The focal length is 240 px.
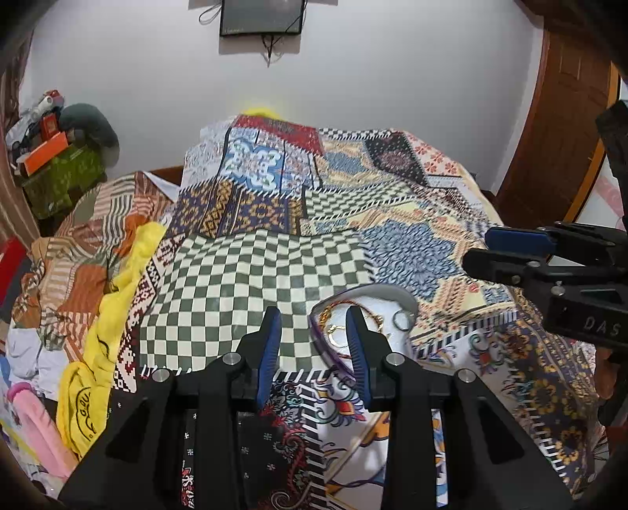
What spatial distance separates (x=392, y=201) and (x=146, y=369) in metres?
0.413

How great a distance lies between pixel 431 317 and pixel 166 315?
275mm

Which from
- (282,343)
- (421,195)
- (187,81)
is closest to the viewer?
(282,343)

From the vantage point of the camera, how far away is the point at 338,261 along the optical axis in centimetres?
27.5

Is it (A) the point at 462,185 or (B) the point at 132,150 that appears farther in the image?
(B) the point at 132,150

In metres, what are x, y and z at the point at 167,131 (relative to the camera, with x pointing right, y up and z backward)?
(-0.832, 0.684, -1.049)

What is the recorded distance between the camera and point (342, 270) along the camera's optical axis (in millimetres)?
266

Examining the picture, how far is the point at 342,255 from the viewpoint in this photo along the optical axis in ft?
0.918

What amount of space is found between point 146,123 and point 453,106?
1.913m

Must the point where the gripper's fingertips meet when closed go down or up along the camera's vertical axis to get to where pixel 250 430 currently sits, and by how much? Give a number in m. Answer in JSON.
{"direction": "down", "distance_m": 0.102}

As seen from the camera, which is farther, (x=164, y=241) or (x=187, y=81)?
(x=187, y=81)

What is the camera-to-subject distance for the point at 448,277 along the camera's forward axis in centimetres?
25.2

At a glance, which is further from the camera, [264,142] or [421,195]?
[264,142]

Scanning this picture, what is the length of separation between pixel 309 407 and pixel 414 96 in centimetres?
158.7

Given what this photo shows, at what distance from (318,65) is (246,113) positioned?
0.461m

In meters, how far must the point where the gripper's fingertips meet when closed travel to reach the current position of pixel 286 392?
0.096

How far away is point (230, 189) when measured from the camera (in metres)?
0.368

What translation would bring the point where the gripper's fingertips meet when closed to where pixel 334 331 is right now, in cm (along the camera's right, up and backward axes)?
(1.7, -3.4, -7.2)

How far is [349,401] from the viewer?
0.568 ft

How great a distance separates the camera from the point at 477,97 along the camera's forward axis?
1140mm

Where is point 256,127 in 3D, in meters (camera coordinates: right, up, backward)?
(-0.139, 0.299, -0.510)

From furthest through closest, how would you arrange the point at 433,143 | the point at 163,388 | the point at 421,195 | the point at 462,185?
the point at 433,143, the point at 462,185, the point at 421,195, the point at 163,388

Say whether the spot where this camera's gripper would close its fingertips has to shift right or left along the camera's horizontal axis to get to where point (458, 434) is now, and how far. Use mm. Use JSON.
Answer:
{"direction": "right", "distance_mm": 43}

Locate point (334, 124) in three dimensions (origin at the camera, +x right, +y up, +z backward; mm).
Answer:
(114, 743, -1257)

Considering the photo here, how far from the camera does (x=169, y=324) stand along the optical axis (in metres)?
0.202

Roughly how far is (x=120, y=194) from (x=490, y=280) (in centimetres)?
95.6

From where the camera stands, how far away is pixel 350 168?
1.908ft
